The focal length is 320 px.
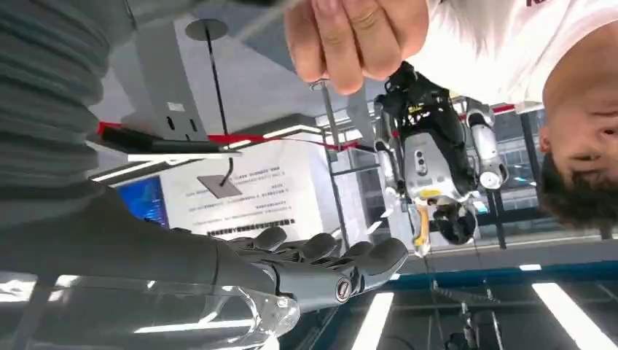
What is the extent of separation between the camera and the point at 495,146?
1.187 metres

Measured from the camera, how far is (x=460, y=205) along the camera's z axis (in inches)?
53.30

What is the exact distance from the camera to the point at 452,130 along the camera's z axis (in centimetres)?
130.5

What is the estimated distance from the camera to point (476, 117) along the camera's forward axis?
1199mm

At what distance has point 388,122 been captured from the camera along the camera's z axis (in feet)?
5.009

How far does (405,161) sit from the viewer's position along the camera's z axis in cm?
139.9

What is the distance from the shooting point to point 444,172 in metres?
1.289

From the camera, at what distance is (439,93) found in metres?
1.313

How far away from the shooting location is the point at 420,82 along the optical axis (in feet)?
4.386
